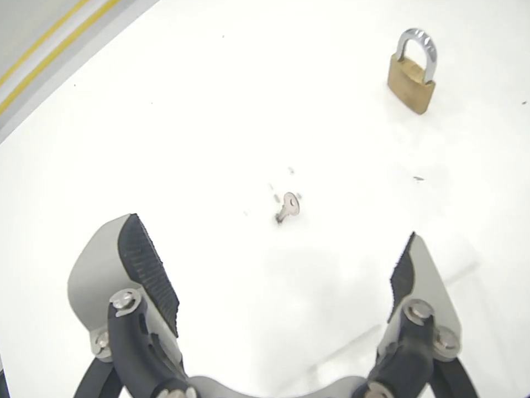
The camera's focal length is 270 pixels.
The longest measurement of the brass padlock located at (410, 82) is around 2.3 inches.
